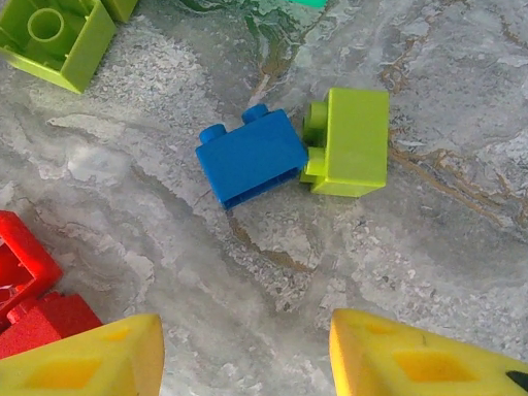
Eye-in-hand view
Which direction should a lid resting on the lime brick at x=349, y=141 be shifted in the image to cover the blue brick at x=252, y=154 instead, left or right?
Left.
If every pixel's x is replaced by the image width minus x, which side of the lime brick at x=349, y=141 does the blue brick at x=252, y=154 land on, left or right?
Right.
